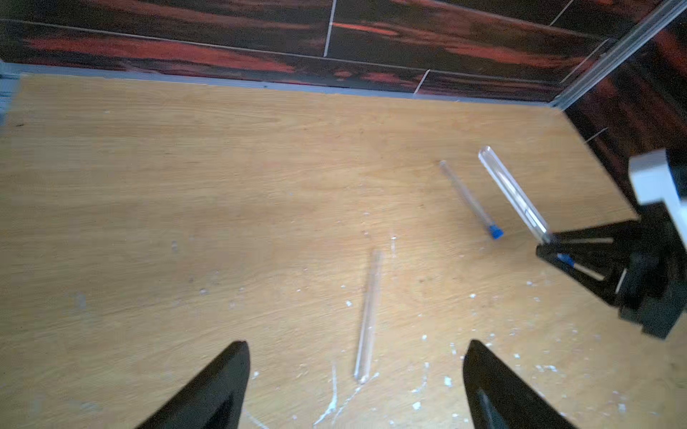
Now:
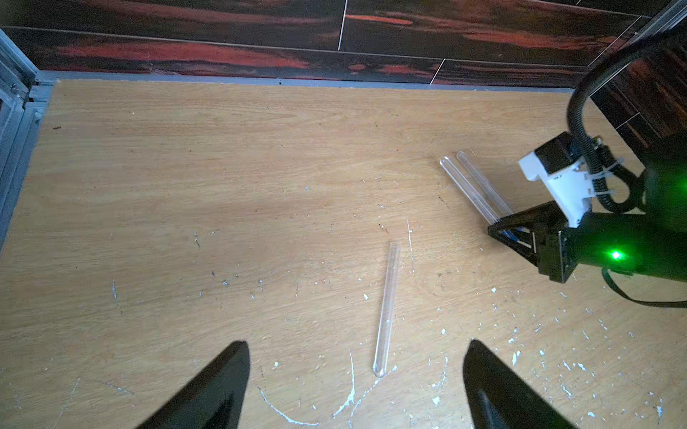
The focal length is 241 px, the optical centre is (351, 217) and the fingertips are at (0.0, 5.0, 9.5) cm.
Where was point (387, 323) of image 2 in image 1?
[370, 330]
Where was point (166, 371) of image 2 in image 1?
[138, 384]
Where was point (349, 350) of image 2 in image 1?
[331, 357]
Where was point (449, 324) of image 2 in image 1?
[430, 329]
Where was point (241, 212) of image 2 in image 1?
[222, 217]
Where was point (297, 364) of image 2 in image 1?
[277, 373]
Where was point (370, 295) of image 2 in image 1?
[353, 302]
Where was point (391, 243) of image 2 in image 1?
[374, 250]
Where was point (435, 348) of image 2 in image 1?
[417, 354]
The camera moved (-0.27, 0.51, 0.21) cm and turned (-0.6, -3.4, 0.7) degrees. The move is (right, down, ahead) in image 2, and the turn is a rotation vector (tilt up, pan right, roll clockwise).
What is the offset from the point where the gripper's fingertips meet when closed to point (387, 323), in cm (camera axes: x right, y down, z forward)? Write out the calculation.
In image 1: (370, 330)
Lens distortion: small
Without the rotation = (370, 330) rotated by (0.6, 3.4, -0.7) degrees = (386, 327)
Shift in y = 327 - 323 = 4 px, too small to triangulate
Depth by eye ≈ 29.1 cm
Right of the camera ≈ 4.3 cm
Down from the camera ≈ 12.1 cm
Offset = (right, down, depth) - fingertips = (4.3, 12.1, 29.1) - (0.0, 5.0, 9.5) = (4.3, 7.1, 19.6) cm
Between the fingers? no
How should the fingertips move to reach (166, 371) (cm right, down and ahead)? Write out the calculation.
In image 1: (138, 384)
Lens distortion: small
Without the rotation = (138, 384) rotated by (0.6, 3.4, -0.7) degrees = (165, 375)
Shift in y = 375 - 371 = 4 px, too small to triangulate
Depth by eye ≈ 22.9 cm
Right of the camera ≈ -17.7 cm
Down from the camera ≈ 13.7 cm
Offset = (right, down, depth) - fingertips = (-17.7, 13.7, 22.9) - (0.0, 5.0, 9.5) = (-17.7, 8.7, 13.4) cm
Between the fingers? no
